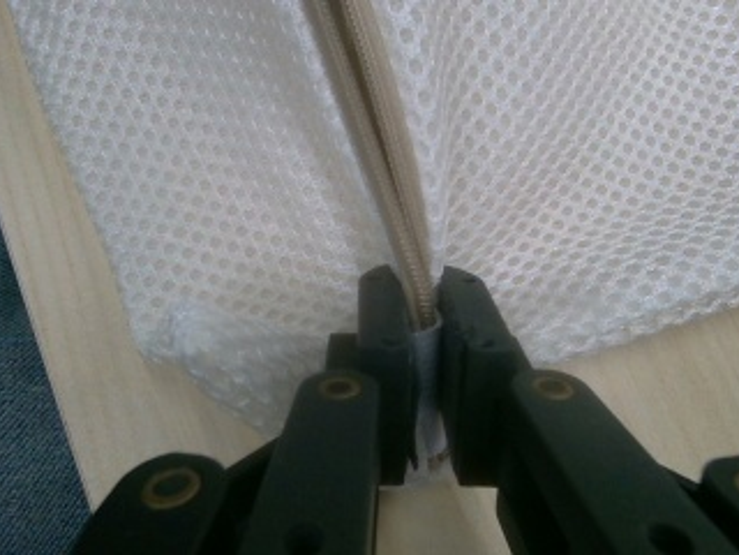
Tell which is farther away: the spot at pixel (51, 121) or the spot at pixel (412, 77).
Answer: Farther: the spot at pixel (51, 121)
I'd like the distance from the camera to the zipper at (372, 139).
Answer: Its depth is about 8.6 cm.
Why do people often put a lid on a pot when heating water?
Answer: A lid traps heat, so the water boils faster.
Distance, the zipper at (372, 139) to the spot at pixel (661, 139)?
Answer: Roughly 6.0 cm in a straight line.
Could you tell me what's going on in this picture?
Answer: A dark robotic gripper is pinching the end of a beige zipper on a white mesh fabric item lying on a light wooden surface.
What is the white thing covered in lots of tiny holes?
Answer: Mesh fabric
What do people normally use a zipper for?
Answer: It is used to open and close things like bags and clothing.
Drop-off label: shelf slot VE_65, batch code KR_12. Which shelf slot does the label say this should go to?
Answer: VE_65
